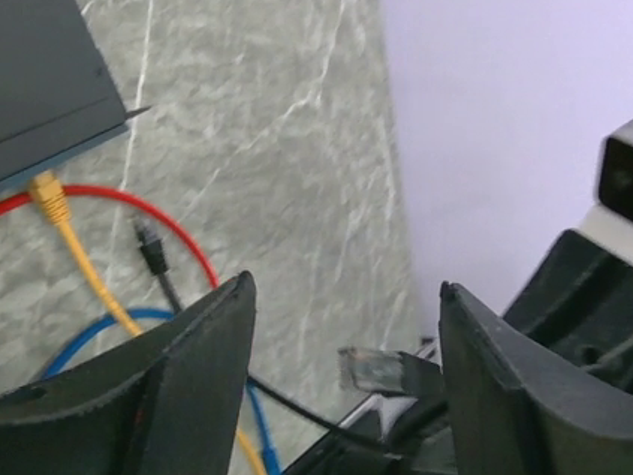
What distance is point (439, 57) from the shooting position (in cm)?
72.6

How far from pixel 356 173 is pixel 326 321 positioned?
175mm

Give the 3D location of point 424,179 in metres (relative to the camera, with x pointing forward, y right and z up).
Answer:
(0.763, 0.143, 0.077)

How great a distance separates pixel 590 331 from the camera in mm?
222

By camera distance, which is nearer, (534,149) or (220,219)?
(220,219)

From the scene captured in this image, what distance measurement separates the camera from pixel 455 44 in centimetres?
71.3

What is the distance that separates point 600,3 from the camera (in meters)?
0.62

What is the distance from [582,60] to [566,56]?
19mm

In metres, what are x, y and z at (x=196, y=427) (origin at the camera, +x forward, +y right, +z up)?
(0.104, -0.021, -0.033)

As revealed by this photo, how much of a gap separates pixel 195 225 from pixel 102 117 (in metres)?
0.13

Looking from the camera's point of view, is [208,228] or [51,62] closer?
[51,62]

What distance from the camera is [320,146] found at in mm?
597

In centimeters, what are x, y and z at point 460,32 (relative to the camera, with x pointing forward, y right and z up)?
(70.7, 17.8, 25.5)

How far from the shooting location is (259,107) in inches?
20.33

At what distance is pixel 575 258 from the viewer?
0.24 metres

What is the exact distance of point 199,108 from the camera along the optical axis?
45.4 cm

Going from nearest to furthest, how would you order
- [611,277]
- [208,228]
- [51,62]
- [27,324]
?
[611,277], [51,62], [27,324], [208,228]

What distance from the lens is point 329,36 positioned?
623mm

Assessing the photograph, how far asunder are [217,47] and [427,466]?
0.38m

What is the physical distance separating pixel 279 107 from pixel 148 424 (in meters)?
0.48

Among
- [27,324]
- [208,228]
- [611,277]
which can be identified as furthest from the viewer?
[208,228]

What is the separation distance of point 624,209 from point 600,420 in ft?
0.69

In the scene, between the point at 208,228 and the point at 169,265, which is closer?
the point at 169,265
